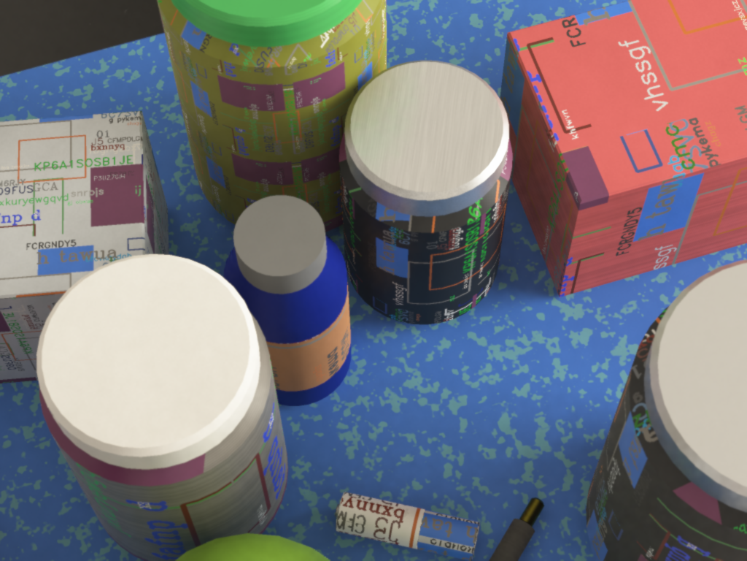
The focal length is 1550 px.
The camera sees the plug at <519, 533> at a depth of 55.2 centimetres.
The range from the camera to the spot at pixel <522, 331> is 59.6 centimetres.
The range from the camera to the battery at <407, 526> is 54.8 centimetres.
